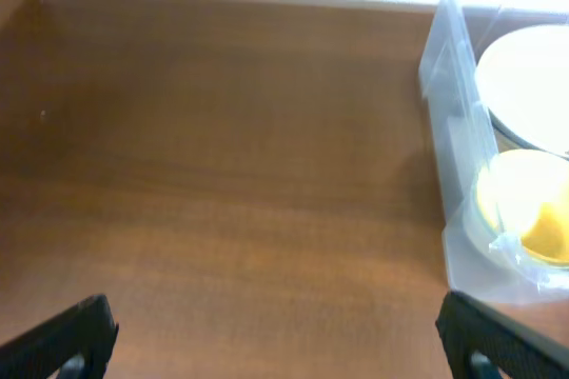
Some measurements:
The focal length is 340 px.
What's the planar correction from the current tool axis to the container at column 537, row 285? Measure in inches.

Right: 6.9 in, down: 3.4 in.

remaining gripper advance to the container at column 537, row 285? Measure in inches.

~4.2 in.

